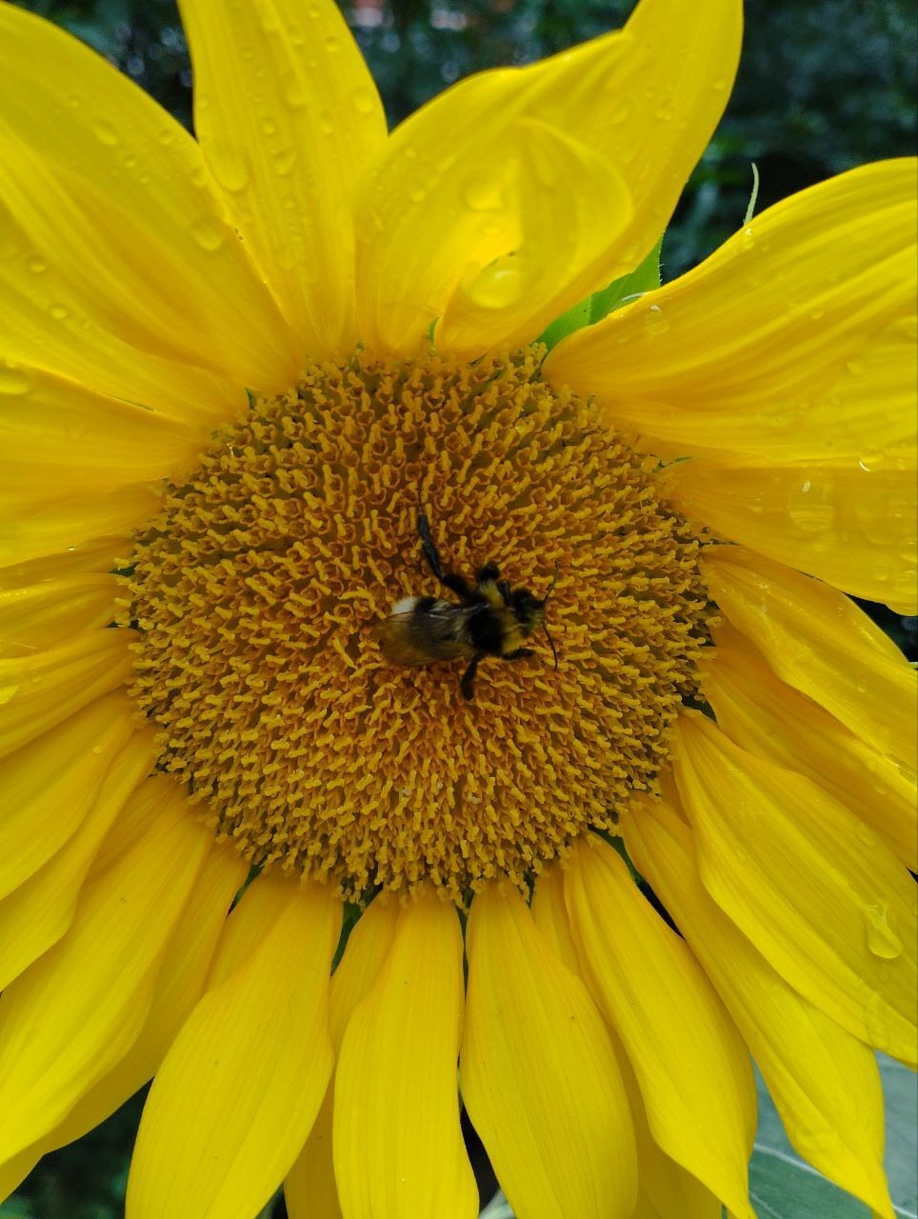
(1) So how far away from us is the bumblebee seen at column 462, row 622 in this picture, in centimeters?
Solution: roughly 16.8 cm
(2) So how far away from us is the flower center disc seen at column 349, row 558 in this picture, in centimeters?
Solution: roughly 17.4 cm
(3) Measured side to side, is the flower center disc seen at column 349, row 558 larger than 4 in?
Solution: no
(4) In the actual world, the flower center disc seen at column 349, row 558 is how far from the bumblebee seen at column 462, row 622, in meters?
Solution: roughly 0.015 m
